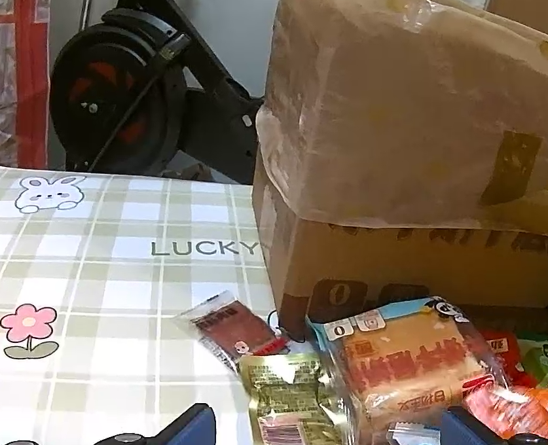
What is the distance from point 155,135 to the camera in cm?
130.7

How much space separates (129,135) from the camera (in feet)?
4.37

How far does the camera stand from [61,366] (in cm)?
27.0

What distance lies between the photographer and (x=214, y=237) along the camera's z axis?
41.9 cm

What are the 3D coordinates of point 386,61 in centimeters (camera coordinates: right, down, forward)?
(5.3, -8.0, 22.7)

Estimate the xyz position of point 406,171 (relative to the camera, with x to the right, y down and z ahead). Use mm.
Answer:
(71, -29, 257)

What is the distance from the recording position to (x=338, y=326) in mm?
276

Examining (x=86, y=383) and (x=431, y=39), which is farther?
(x=86, y=383)

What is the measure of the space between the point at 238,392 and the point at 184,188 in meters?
0.27

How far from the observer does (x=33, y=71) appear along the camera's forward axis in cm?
98.2

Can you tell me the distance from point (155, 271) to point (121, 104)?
1032mm

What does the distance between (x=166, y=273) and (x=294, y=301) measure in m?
0.11

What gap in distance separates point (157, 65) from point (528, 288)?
1.09 meters

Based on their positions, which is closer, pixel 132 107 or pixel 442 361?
pixel 442 361

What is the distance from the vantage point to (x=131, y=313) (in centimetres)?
32.1

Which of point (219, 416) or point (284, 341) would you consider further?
point (284, 341)

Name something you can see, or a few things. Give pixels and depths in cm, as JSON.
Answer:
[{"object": "cardboard box", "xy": [442, 170], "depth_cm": 25.8}, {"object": "bread pack", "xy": [409, 366], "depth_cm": 24.2}, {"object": "exercise bike", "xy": [141, 72], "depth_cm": 120.6}, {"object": "checked tablecloth", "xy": [10, 262], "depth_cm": 35.2}, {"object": "gold sachet", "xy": [298, 412], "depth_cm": 25.6}, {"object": "red sachet", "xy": [232, 330], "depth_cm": 31.3}]

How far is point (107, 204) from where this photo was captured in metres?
0.45
